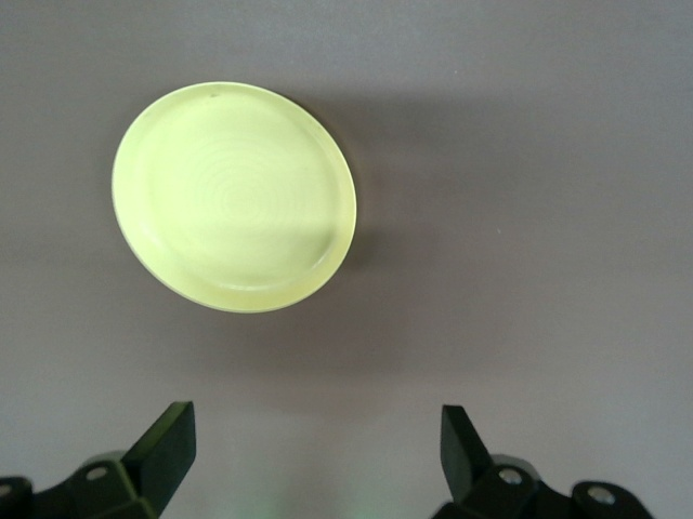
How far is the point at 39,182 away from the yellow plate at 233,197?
The point at 39,182 and the yellow plate at 233,197 sit about 15.5 cm from each other.
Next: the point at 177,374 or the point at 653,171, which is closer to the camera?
Of the point at 177,374 and the point at 653,171, the camera is closer to the point at 653,171.
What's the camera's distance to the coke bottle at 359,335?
I'd need a view that shows the coke bottle, and this one doesn't.
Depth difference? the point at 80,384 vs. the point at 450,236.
Behind the point at 450,236, at a greater camera distance, sits the point at 80,384, by 6.2 cm.
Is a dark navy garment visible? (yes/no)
No.
